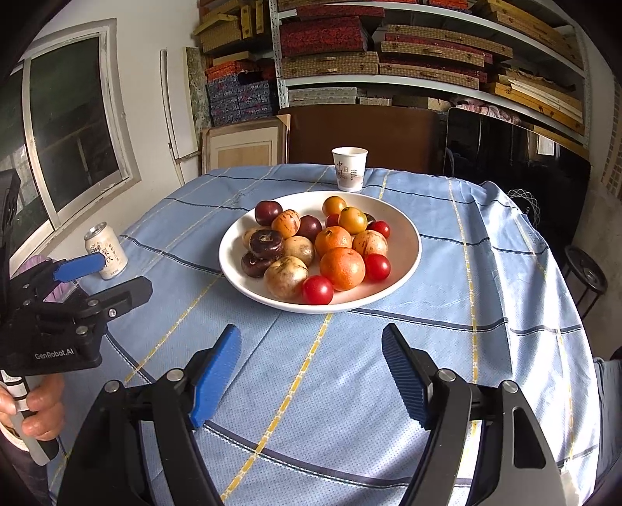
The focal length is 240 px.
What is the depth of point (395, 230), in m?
0.321
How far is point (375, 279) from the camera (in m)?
0.256
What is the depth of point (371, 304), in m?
0.251
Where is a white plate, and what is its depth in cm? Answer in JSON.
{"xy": [404, 234], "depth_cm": 30.4}
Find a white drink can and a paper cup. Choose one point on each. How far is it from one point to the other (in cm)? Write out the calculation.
White drink can: pixel (107, 251), depth ~ 29.3 cm
Paper cup: pixel (349, 168), depth ~ 44.6 cm
Difference in the image plane ~ 45.3 cm
Depth difference = 44.6 - 29.3 = 15.3 cm
Total distance = sqrt(difference in the image plane**2 + depth difference**2) = sqrt(45.3**2 + 15.3**2) = 47.8 cm
